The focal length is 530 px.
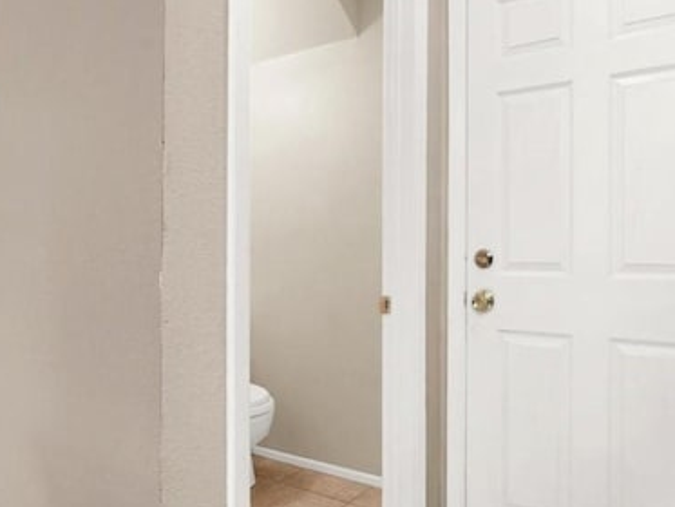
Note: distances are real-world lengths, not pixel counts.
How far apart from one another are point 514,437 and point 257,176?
1.95 metres

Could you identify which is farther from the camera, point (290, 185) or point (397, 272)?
point (290, 185)

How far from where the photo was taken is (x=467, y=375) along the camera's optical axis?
1774mm

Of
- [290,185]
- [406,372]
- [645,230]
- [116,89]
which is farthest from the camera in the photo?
[290,185]

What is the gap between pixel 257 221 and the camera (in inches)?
118

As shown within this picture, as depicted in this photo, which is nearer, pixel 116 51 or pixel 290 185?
pixel 116 51

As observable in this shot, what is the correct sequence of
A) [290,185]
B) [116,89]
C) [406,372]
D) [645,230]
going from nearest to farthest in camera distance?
[116,89] < [645,230] < [406,372] < [290,185]

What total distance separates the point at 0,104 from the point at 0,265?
1.15 feet

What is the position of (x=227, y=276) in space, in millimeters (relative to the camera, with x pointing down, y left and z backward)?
(45, 208, -1051)

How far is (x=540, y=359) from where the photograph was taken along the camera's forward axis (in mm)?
1621

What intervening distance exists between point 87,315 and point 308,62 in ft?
6.88

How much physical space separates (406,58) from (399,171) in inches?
14.0

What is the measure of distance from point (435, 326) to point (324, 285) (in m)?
1.03

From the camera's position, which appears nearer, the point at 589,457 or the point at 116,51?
the point at 116,51

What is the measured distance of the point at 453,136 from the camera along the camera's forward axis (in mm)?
1798

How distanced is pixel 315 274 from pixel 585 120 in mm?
1586

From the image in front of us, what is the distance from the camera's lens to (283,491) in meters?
2.51

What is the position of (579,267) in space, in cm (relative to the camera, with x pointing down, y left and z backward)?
(4, -74, -155)

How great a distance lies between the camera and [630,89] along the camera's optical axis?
147 centimetres

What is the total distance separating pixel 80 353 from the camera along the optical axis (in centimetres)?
107

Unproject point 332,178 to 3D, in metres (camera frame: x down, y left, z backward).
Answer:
(-0.38, 0.02, -2.72)

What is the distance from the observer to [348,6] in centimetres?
267

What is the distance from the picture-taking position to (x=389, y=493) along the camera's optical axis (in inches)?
67.9
